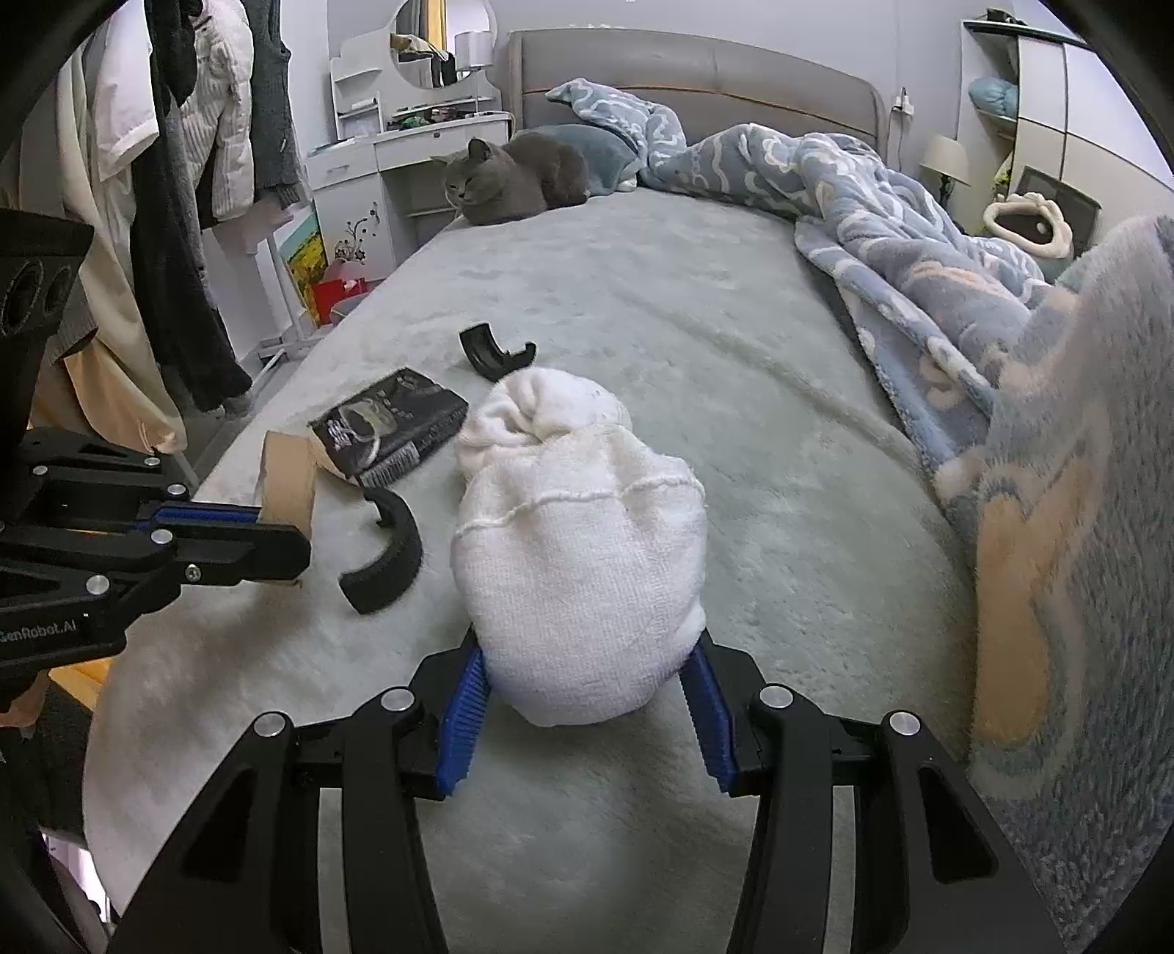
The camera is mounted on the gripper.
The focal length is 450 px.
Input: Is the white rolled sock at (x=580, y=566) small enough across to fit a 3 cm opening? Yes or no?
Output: No.
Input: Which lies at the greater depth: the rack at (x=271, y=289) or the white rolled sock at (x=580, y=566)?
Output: Farther: the rack
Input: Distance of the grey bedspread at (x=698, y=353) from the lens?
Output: I'd say 27.4 cm.
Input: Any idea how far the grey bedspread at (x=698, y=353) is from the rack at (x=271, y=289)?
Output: Somewhere around 145.6 cm.
